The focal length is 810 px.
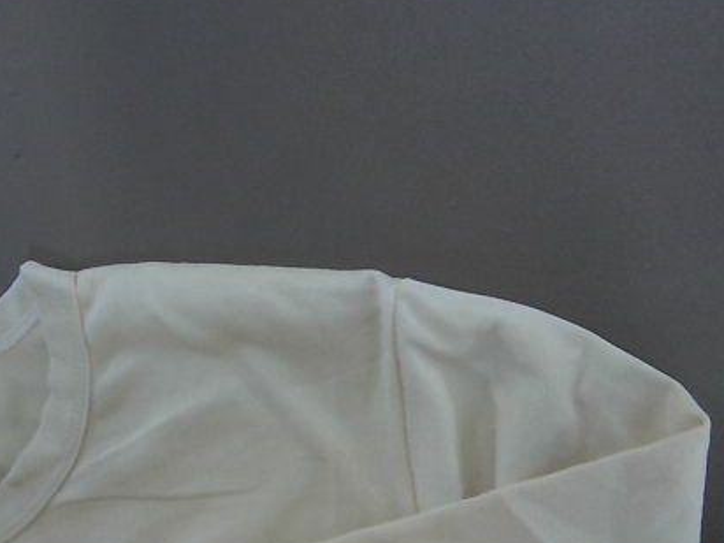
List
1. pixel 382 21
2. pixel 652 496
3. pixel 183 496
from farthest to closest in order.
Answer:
pixel 183 496, pixel 382 21, pixel 652 496

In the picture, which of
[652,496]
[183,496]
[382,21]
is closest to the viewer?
[652,496]

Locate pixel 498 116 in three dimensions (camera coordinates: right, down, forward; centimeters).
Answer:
(4.1, -4.7, 24.6)

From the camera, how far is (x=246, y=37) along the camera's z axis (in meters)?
0.266

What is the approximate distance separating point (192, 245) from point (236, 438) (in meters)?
0.066

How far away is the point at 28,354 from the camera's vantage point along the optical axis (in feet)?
0.954

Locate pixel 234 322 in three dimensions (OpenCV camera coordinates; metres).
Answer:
(-0.042, 0.017, 0.267)

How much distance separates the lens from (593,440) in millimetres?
241

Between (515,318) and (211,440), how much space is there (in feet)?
0.359

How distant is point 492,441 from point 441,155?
0.289 ft

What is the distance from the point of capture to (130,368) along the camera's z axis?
27.9 cm

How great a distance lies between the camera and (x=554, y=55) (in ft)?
0.789

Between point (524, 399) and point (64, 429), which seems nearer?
point (524, 399)

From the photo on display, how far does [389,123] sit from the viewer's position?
0.254m

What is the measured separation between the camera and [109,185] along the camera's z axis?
0.925ft

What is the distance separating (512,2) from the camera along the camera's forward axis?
0.243m

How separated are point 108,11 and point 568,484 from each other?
21.4 cm

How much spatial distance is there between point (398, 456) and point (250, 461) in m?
0.052

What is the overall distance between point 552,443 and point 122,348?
0.480ft

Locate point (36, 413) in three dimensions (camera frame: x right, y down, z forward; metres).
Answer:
(-0.115, 0.050, 0.290)

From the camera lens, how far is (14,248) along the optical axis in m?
0.293

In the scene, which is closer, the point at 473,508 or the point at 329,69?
the point at 473,508

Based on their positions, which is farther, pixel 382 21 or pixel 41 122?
pixel 41 122
